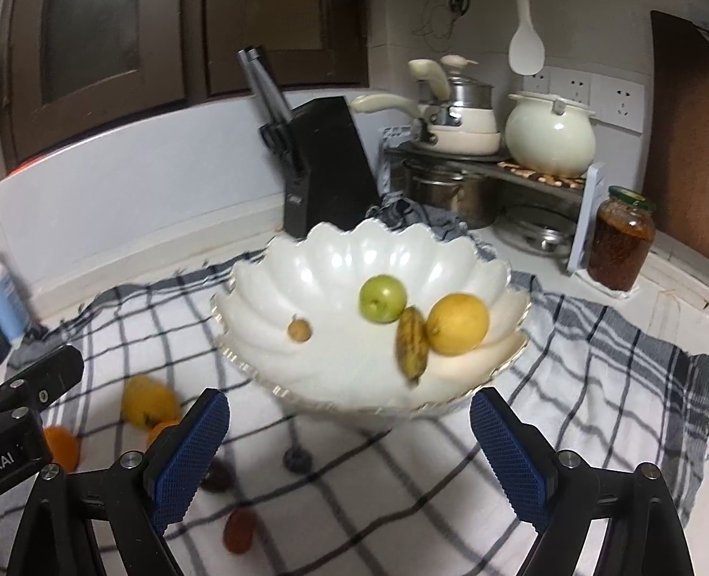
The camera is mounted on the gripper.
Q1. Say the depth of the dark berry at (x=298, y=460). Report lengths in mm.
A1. Around 202 mm

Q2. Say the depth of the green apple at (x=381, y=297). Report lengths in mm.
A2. Around 314 mm

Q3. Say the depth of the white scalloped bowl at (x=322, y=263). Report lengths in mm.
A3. Around 392 mm

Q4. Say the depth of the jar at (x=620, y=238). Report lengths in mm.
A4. Around 344 mm

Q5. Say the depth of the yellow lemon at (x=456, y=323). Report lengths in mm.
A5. Around 265 mm

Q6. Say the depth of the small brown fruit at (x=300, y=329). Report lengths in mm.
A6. Around 308 mm

